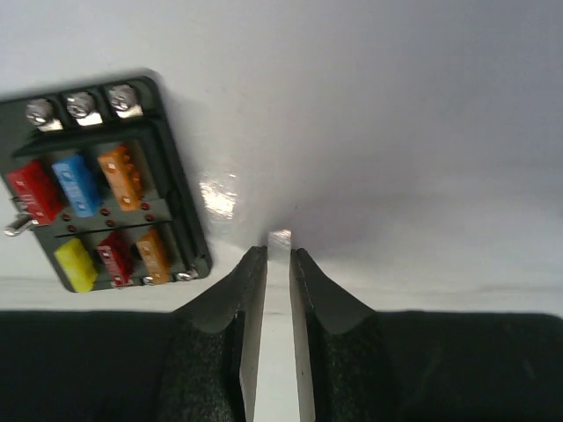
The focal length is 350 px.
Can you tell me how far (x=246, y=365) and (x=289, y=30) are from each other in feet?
0.33

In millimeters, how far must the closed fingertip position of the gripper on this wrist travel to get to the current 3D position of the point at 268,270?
13

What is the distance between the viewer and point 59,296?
170mm

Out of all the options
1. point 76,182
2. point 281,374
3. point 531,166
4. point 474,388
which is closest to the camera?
point 474,388

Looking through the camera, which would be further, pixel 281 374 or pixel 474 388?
pixel 281 374

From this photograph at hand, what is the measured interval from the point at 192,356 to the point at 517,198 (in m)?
0.14

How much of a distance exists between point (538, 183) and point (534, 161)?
1.0 centimetres

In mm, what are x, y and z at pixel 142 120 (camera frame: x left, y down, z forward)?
(48, -32, 118)

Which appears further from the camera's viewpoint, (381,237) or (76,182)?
(381,237)

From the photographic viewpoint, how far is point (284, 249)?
0.15 meters

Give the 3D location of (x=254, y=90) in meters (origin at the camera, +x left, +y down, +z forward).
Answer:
(0.010, -0.043, 0.120)

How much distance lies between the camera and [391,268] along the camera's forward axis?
157mm

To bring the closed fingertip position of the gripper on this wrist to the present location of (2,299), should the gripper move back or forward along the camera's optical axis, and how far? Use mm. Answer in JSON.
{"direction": "forward", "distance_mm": 22}

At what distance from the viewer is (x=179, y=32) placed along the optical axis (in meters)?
0.11

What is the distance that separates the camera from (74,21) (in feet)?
0.36

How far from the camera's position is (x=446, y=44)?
111 mm

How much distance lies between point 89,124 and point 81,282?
0.193 ft

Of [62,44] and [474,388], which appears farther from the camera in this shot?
[62,44]

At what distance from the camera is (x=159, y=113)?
0.12 metres

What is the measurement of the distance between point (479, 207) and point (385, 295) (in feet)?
0.19

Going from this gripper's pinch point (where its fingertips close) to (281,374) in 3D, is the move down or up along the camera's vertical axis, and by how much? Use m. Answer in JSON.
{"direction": "down", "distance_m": 0.073}

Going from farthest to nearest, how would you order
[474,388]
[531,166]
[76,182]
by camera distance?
[531,166] → [76,182] → [474,388]

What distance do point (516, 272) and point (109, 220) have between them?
17.5 cm

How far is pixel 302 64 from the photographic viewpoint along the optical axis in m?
0.12

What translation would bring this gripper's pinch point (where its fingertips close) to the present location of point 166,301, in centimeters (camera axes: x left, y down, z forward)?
(5.2, 2.6, 2.1)

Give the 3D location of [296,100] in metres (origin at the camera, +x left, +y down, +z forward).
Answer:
(-0.004, -0.040, 0.121)

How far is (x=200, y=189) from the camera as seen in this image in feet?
0.46
